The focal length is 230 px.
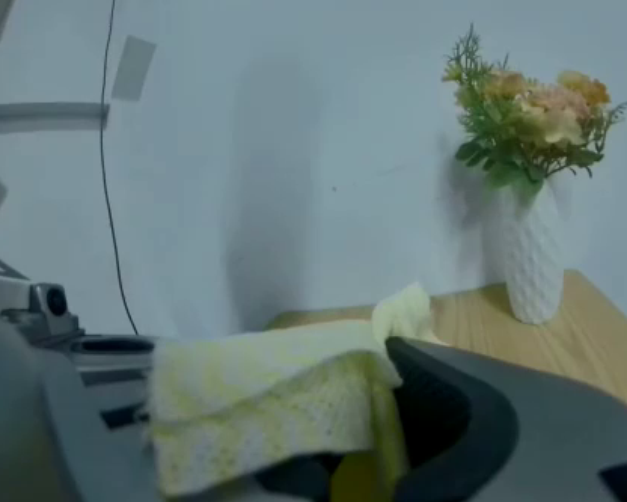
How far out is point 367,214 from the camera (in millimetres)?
375

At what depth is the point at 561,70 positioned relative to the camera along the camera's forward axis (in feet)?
0.461

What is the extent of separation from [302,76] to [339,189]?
22.2 cm

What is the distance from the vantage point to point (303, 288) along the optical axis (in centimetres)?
49.3

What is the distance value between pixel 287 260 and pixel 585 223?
55.9 cm

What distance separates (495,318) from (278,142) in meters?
0.473

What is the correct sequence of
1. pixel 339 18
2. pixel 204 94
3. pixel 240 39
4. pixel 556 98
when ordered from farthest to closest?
pixel 204 94, pixel 240 39, pixel 339 18, pixel 556 98

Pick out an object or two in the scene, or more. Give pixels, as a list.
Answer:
- yellow cloth (267,407)

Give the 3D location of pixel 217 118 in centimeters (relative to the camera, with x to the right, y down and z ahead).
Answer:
(-23.0, -28.7, 47.1)

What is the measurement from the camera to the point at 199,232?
0.600m

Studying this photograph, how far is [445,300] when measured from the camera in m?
0.334

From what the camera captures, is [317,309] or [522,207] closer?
[522,207]

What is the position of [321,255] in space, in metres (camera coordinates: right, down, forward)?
(0.015, 0.009, 0.445)

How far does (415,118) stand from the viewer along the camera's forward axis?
28.5 centimetres

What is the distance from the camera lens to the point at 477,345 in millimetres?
227

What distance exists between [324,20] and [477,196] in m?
0.414

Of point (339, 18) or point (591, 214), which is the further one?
point (339, 18)

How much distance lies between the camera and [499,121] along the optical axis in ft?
0.472
